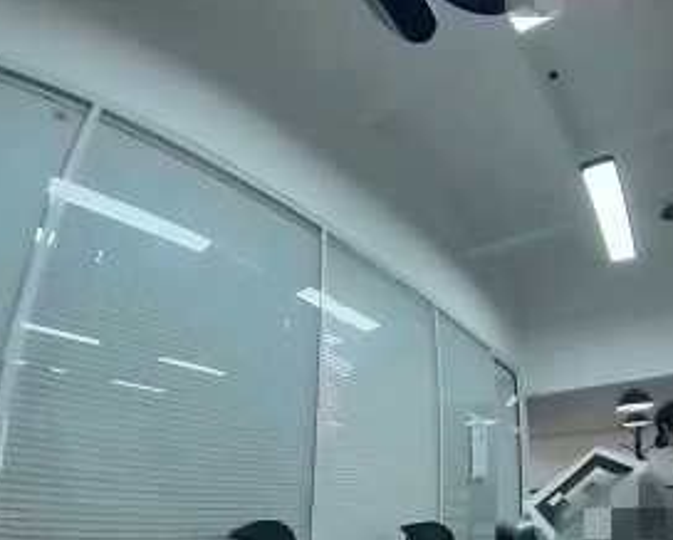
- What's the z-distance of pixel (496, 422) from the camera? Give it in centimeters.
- 292.7 centimeters
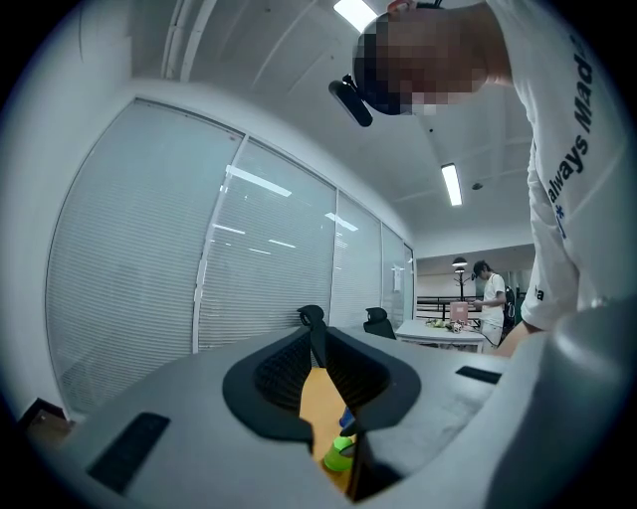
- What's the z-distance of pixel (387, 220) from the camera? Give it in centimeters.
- 257.0 centimeters
